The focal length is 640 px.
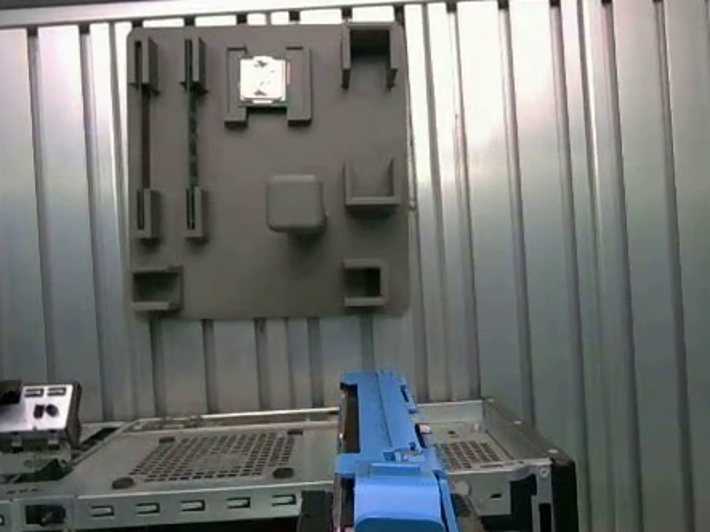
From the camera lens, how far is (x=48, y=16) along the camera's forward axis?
0.479 metres

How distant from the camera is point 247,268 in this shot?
18.61 inches

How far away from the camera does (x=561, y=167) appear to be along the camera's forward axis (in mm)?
488

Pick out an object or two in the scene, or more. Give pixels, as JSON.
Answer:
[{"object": "blue carrier", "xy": [385, 460]}]

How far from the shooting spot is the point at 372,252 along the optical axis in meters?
0.476

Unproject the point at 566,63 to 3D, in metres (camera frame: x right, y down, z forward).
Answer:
(0.162, -0.156, 0.488)

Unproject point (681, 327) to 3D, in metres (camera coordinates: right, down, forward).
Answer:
(0.252, 0.048, 0.487)

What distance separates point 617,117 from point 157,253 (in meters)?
0.364

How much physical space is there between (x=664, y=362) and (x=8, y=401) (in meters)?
0.452

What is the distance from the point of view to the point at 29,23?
0.479 metres

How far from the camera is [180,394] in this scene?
18.70 inches

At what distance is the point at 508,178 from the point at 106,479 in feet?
1.129

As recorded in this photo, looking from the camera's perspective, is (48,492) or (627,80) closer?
(48,492)

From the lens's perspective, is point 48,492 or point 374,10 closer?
point 48,492

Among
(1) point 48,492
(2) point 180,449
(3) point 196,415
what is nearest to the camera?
(1) point 48,492

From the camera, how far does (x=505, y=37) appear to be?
19.28 inches

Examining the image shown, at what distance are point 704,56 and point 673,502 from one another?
0.346 metres

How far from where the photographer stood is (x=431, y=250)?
19.05 inches
